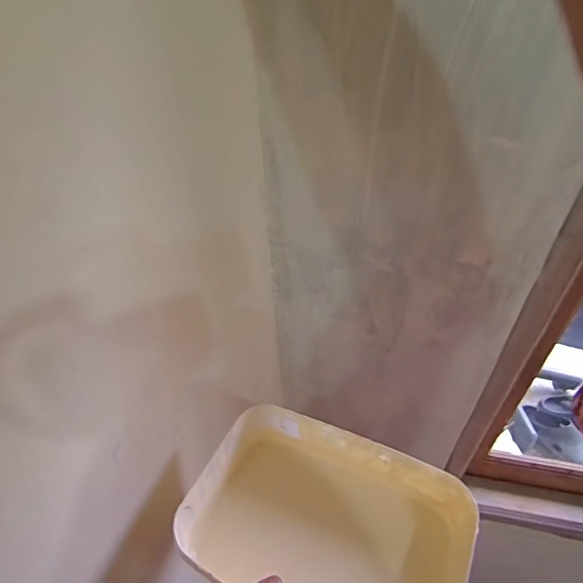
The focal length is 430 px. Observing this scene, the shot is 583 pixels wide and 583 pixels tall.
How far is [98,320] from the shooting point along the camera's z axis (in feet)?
0.800

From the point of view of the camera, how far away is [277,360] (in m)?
0.607

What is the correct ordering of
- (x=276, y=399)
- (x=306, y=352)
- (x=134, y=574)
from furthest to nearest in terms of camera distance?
1. (x=276, y=399)
2. (x=306, y=352)
3. (x=134, y=574)

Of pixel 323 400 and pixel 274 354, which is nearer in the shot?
pixel 274 354

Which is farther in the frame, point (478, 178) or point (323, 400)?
point (323, 400)

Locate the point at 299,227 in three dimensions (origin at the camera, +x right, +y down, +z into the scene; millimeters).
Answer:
(7, -66, 466)

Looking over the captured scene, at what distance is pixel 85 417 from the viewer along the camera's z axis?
24.6cm

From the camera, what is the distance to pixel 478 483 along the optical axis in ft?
2.800

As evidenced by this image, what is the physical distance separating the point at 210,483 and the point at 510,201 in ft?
1.189

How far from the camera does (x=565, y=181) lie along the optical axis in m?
0.392

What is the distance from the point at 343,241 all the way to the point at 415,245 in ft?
0.240

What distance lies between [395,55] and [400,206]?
0.133m

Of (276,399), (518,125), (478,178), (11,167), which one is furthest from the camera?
(276,399)

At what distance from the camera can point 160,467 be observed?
1.140 ft

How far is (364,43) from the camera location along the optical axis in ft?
1.141

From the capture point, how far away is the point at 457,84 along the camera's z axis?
1.177 feet

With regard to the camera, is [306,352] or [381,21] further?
[306,352]

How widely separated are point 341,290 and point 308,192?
0.132 meters

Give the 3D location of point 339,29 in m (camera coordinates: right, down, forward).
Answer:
(0.036, -0.198, 0.345)

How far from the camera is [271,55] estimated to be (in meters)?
0.362

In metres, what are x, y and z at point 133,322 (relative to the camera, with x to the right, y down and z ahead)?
(-0.105, 0.021, 0.278)

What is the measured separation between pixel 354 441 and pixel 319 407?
0.318m

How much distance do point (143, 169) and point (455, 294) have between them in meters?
0.359
